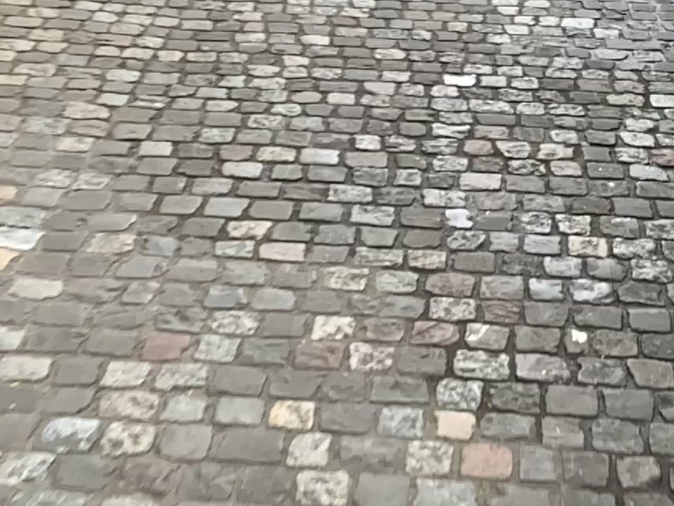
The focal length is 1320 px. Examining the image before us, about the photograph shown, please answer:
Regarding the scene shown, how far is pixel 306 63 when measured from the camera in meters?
3.93

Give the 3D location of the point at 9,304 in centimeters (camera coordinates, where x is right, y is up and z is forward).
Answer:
(-64, -10, 266)

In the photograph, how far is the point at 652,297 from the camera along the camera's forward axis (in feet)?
8.87

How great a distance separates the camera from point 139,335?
2560 mm

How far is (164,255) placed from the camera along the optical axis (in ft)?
9.39

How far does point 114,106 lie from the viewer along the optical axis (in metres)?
3.59

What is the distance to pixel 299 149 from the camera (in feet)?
11.1

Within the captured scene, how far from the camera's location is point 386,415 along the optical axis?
2.32 meters

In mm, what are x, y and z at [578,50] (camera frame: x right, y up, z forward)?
(752, 632, 4065)

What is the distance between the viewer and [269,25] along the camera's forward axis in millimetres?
4229

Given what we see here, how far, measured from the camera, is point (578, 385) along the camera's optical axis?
2.42 m
